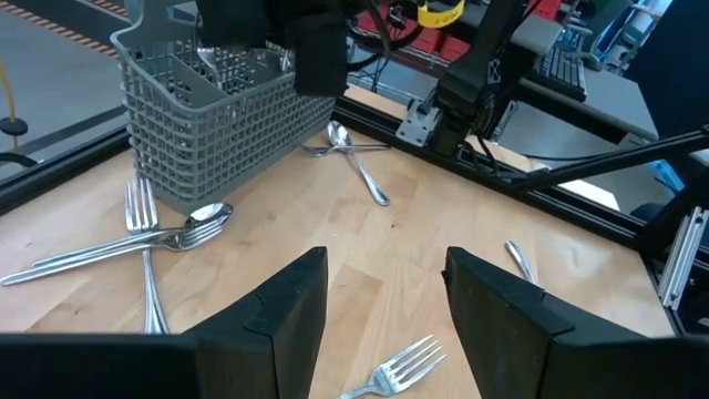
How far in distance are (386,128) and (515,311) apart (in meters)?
0.587

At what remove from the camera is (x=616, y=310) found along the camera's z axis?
0.462 m

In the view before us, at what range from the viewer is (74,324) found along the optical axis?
27.9 centimetres

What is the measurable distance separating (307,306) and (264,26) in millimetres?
236

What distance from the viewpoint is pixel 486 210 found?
1.832 feet

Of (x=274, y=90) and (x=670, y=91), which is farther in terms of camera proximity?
(x=670, y=91)

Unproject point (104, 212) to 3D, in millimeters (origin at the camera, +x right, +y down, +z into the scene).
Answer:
(-259, 9, 365)

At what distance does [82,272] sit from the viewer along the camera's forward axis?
312 mm

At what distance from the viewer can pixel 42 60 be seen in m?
2.160

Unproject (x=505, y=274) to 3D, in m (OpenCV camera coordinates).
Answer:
(0.035, 0.017, 0.085)

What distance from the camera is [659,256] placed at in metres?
0.562

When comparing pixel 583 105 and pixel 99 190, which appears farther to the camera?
pixel 583 105

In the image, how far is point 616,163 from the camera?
1.772ft

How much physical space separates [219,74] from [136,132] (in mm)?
121

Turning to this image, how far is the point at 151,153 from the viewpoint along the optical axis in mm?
357

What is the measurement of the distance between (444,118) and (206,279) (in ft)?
1.416

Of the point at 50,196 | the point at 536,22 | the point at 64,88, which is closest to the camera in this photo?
the point at 50,196

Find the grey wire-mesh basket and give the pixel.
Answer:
(211, 105)
